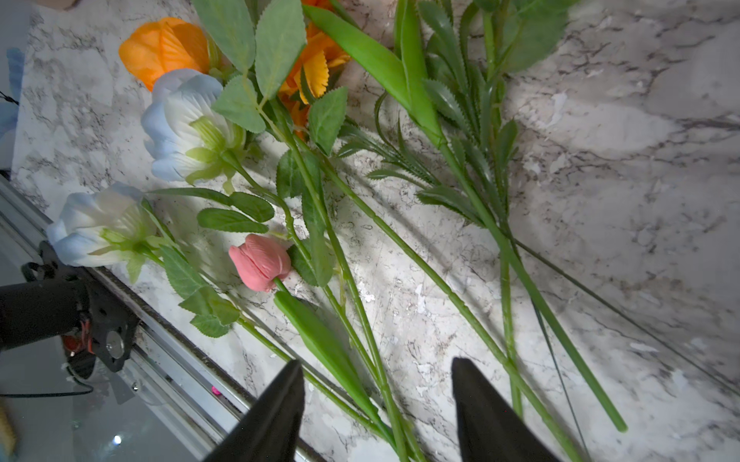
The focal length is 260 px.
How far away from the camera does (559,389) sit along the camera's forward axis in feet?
0.516

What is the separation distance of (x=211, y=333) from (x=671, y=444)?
33.5 cm

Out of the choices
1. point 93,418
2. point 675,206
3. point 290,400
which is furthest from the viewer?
point 93,418

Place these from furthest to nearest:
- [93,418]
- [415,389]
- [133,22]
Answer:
1. [93,418]
2. [133,22]
3. [415,389]

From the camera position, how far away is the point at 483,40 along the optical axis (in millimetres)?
162

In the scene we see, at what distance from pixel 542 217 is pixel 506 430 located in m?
0.128

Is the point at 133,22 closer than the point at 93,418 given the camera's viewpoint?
Yes

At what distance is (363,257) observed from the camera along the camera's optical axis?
19.9 centimetres

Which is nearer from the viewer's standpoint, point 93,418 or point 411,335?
point 411,335

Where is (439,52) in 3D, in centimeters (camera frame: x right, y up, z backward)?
(4.1, 9.9, -15.6)

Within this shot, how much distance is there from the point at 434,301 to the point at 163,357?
29.9 cm

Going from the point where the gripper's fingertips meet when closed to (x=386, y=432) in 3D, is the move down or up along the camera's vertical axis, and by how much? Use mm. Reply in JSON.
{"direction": "down", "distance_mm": 88}

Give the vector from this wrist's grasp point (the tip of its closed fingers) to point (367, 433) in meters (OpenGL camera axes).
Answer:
(-0.004, -0.100, -0.109)

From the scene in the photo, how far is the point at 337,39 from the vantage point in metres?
0.159

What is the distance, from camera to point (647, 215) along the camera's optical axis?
0.139 m

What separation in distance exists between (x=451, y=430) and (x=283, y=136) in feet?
0.721

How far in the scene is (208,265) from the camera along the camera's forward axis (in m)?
0.257

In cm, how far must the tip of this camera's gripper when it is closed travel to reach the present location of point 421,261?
8.7

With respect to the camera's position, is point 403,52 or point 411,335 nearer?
point 403,52

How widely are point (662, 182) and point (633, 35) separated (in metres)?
0.075

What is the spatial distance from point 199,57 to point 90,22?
0.230 metres

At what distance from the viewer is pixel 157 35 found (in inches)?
7.72

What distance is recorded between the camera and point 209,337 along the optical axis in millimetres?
260

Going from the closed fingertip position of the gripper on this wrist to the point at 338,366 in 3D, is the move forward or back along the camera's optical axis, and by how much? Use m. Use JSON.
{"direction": "forward", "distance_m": 0.091}

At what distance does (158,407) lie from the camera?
0.282 meters

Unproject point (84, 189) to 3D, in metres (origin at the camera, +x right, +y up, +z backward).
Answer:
(-0.360, 0.047, -0.323)

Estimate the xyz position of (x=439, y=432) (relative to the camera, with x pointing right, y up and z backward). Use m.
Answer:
(0.048, -0.135, -0.185)
